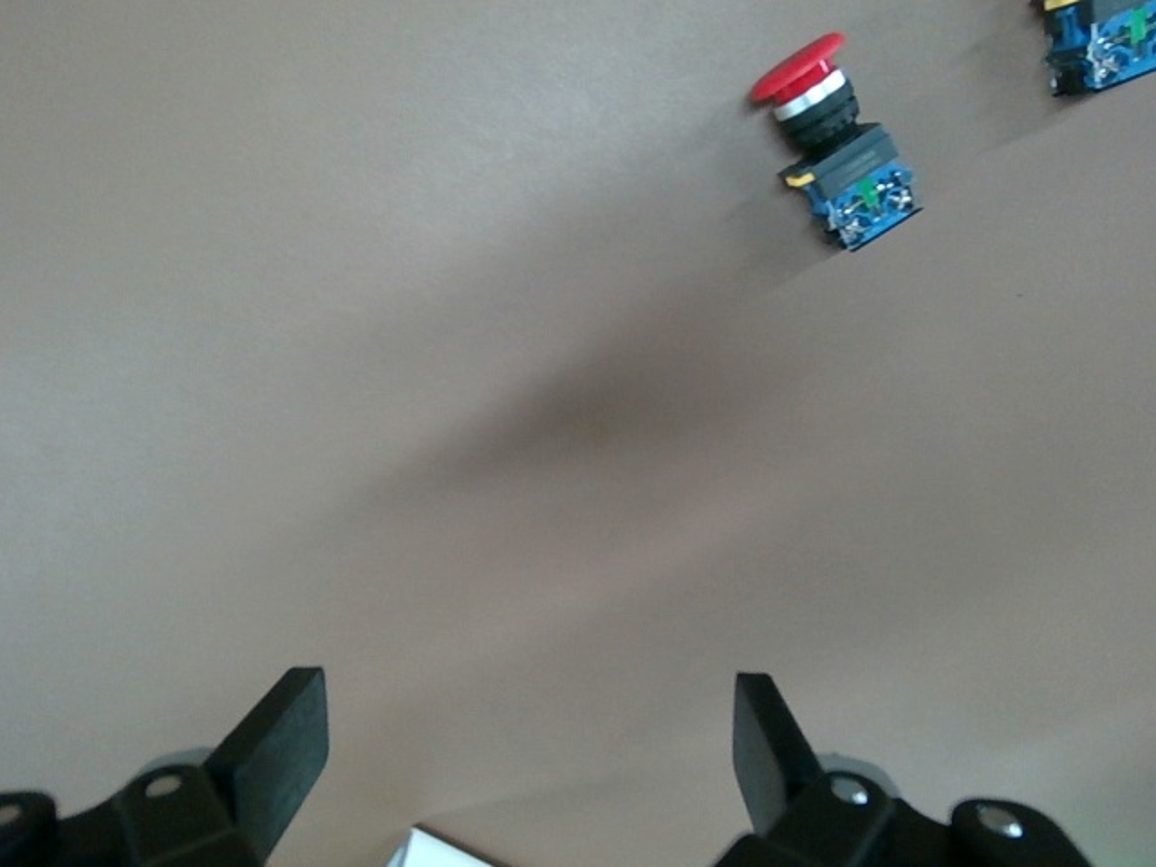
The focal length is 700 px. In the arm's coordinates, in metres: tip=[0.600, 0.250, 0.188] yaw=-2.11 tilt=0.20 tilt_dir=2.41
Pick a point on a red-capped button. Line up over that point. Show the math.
Red-capped button: at (808, 64)
Going straight down, the gripper lands at: (571, 436)
Offset right in the image ≈ 0.092 m
Offset up in the image ≈ 0.159 m
Image right, in the arm's axes = (cos(yaw), sin(yaw)) = (cos(-2.11), sin(-2.11)) = (-0.513, -0.858)
Image up, in the arm's axes = (-sin(yaw), cos(yaw)) = (0.858, -0.513)
Move = offset right · image right + offset up · image up = 0.092 · (-0.513, -0.858) + 0.159 · (0.858, -0.513) = (0.089, -0.161) m
New position = tip + move = (0.600, 0.250) + (0.089, -0.161) = (0.689, 0.089) m
Distance to move = √(0.089² + (-0.161)²) = 0.184 m
Already lined up (within 0.02 m)? 0.184 ≥ 0.02, so no
